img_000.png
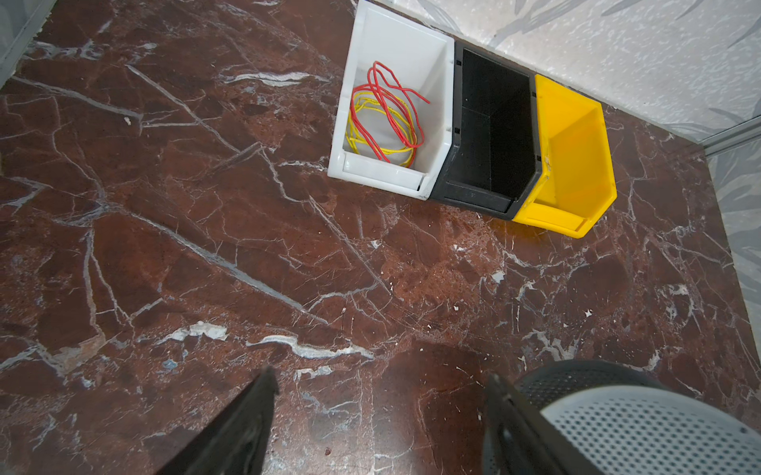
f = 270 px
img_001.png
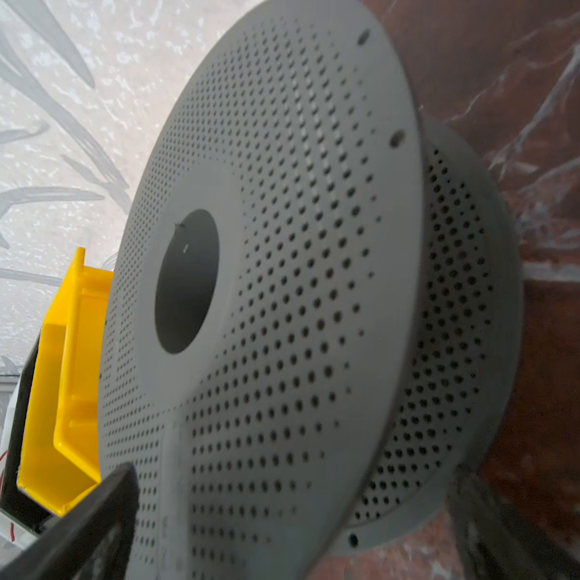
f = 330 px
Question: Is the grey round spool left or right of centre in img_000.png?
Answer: Right.

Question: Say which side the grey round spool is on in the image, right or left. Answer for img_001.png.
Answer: Right.

